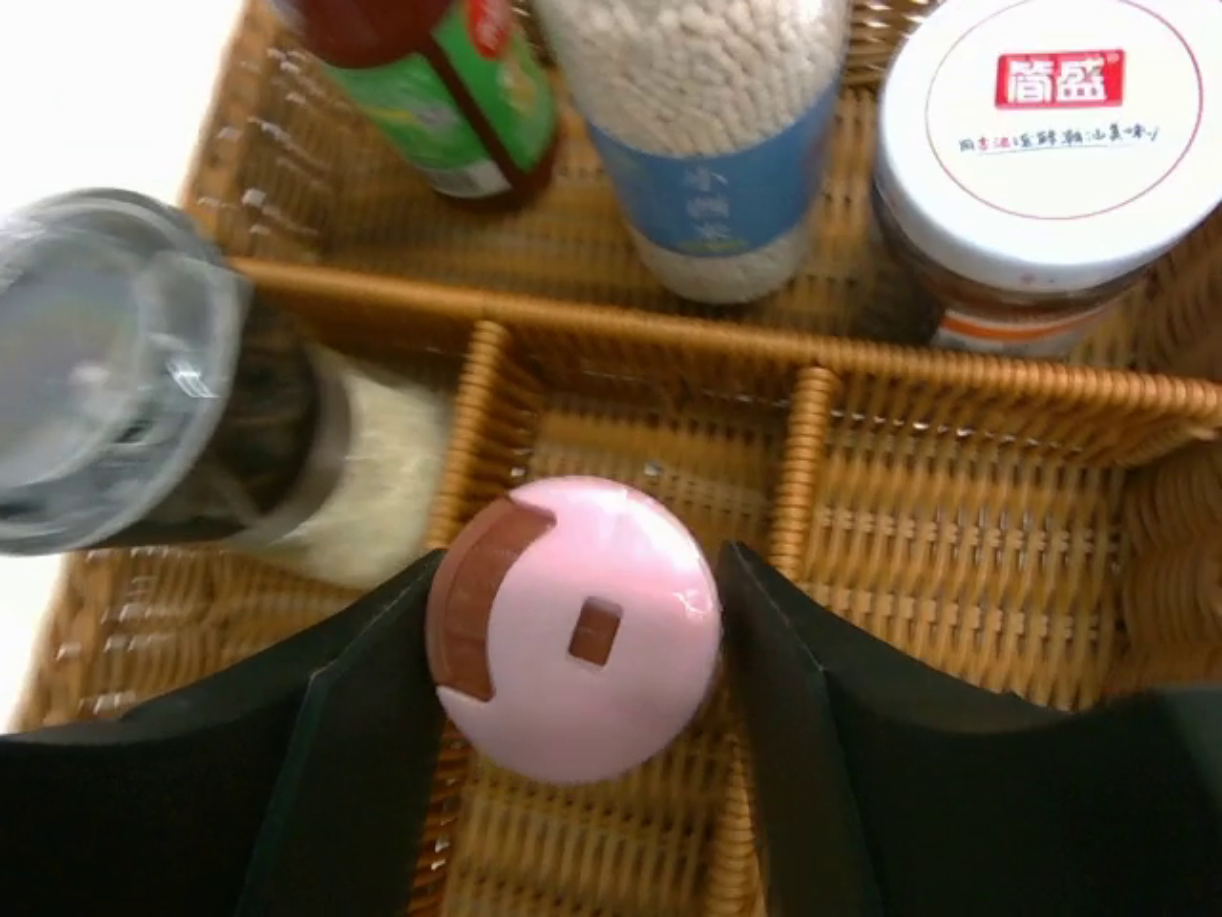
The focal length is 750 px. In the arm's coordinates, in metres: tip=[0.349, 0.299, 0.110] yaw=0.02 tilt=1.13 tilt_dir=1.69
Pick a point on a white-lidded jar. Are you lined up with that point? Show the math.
White-lidded jar: at (1051, 128)
Where the gripper would land if lowered straight down: (589, 562)
Offset right in the picture: about 0.089 m
Offset up in the picture: about 0.071 m
Picture right, in the arm's axes = (cos(yaw), sin(yaw)) = (cos(0.02), sin(0.02)) = (1.000, 0.020)
Picture up, in the arm's axes = (-sin(yaw), cos(yaw)) = (-0.020, 1.000)
Move = offset right * picture right + offset up * picture up = 0.089 * (1.000, 0.020) + 0.071 * (-0.020, 1.000) = (0.088, 0.073) m
Goal = tip + move = (0.349, 0.299) + (0.088, 0.073) = (0.437, 0.372) m
Length of the move = sqrt(0.088^2 + 0.073^2) = 0.114 m
Lined up (within 0.02 m)? 0.114 >= 0.02, so no
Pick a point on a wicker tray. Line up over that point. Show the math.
Wicker tray: at (1012, 516)
Where the gripper would land if lowered straight down: (589, 562)
Offset right in the picture: about 0.102 m
Offset up in the picture: about 0.018 m
Picture right, in the arm's axes = (cos(yaw), sin(yaw)) = (cos(0.02), sin(0.02)) = (1.000, 0.020)
Picture up, in the arm's axes = (-sin(yaw), cos(yaw)) = (-0.020, 1.000)
Move = offset right * picture right + offset up * picture up = 0.102 * (1.000, 0.020) + 0.018 * (-0.020, 1.000) = (0.102, 0.020) m
Goal = tip + move = (0.349, 0.299) + (0.102, 0.020) = (0.451, 0.319) m
Length of the move = sqrt(0.102^2 + 0.020^2) = 0.104 m
Lined up before the move (within 0.02 m)? 0.104 >= 0.02, so no
